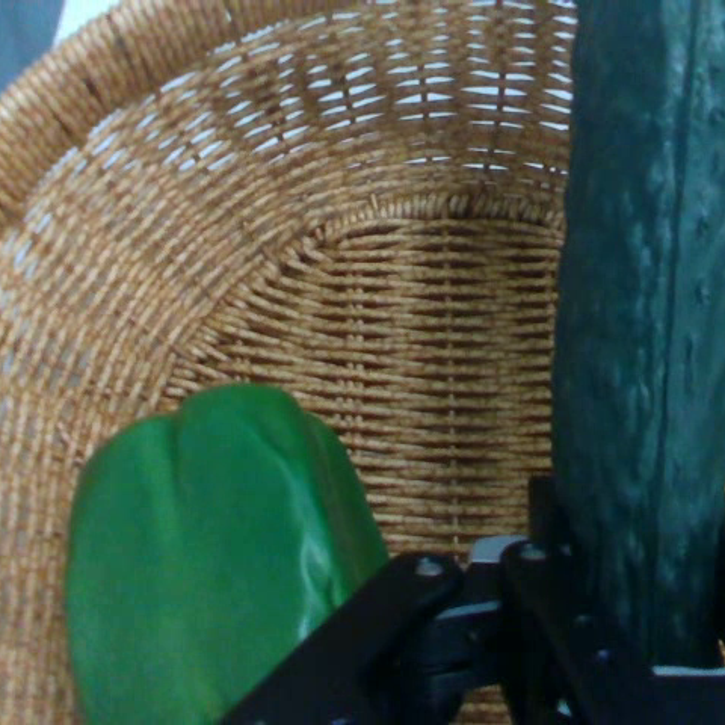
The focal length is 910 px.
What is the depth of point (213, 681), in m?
0.186
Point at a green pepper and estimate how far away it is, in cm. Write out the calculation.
Position in the image: (203, 561)
Endpoints: (72, 667), (323, 429)
Size in the image = √((323 − 72)² + (667 − 429)²) = 346 px
Physical size ≈ 7.6 cm
Distance from the camera = focal length × physical size / size in the image = 910 × 7.6 / 346 = 20.0 cm
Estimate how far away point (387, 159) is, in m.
0.287
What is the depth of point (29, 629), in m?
0.244
